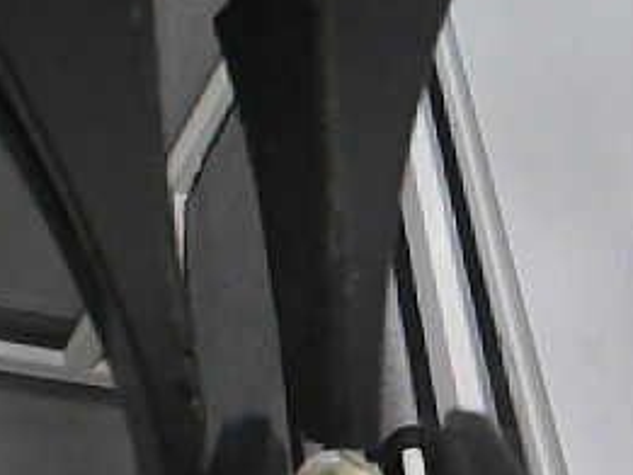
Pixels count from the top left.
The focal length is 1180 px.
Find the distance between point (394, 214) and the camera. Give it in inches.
5.9
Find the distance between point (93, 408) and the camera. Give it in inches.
53.2
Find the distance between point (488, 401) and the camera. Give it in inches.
20.8
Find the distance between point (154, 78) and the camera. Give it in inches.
5.4
